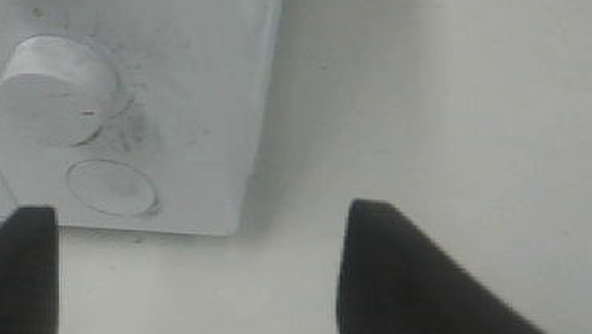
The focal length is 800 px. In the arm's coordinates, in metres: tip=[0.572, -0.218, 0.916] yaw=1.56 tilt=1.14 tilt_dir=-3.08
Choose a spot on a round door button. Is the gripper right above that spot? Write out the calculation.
Round door button: pixel (114, 186)
Spot straight below the gripper: below the image
Gap right in the image ~ -0.051 m
Gap up in the image ~ 0.117 m
Image right, in the arm's axes = (cos(yaw), sin(yaw)) = (cos(1.56), sin(1.56)) = (0.011, 1.000)
Image up, in the arm's axes = (-sin(yaw), cos(yaw)) = (-1.000, 0.011)
Move = gap right * image right + gap up * image up = -0.051 * (0.011, 1.000) + 0.117 * (-1.000, 0.011) = (-0.118, -0.050) m
New position = tip + move = (0.572, -0.218) + (-0.118, -0.050) = (0.454, -0.268) m
Length of the move = sqrt((-0.118)**2 + (-0.050)**2) = 0.128 m
Lined up (within 0.02 m)? 0.128 >= 0.02, so no
